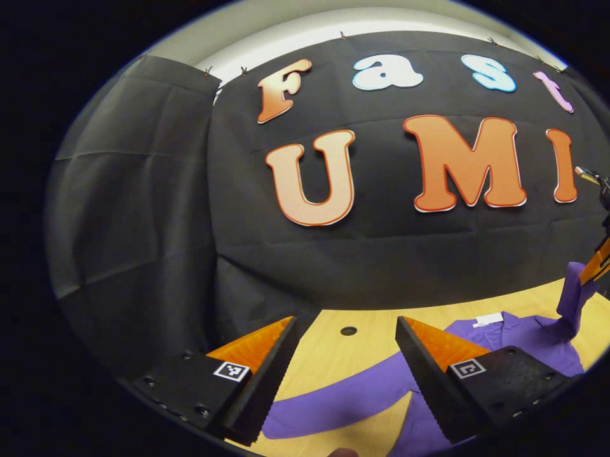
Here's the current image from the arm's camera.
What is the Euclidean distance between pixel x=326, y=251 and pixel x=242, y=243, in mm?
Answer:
404 millimeters or so.
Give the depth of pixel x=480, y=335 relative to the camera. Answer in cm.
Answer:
That's 34.4 centimeters.
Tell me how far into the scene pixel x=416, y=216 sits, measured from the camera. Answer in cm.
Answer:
55.9 centimeters.
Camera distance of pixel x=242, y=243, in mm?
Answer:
Around 908 millimeters.
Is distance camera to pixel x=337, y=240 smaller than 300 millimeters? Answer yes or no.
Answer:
no
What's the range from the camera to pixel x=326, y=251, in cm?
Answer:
I'd say 74.7 centimeters.
